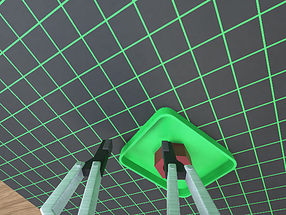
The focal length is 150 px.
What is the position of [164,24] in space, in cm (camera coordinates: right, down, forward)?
(1.8, -6.9, 12.5)

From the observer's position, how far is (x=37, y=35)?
13.9 cm

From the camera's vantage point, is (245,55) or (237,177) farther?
(237,177)

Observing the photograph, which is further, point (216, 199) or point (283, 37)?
point (216, 199)

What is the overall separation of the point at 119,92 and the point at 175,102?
0.060 metres

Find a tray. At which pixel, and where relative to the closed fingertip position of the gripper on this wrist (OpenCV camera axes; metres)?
[176,133], offset (0.045, -0.010, 0.009)

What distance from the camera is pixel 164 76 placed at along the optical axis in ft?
0.478

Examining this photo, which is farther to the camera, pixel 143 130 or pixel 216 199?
pixel 216 199

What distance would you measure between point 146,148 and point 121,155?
0.032 meters

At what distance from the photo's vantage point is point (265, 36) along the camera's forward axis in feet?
0.403

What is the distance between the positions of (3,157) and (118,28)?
0.258m

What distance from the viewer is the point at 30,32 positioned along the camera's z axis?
13.8 centimetres

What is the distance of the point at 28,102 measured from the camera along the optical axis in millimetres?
176

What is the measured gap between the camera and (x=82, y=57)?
0.476 feet

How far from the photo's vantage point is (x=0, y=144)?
8.45 inches

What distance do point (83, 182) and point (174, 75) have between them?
215 millimetres

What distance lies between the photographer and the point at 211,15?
119mm

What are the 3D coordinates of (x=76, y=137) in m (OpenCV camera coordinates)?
(-0.087, 0.039, 0.194)
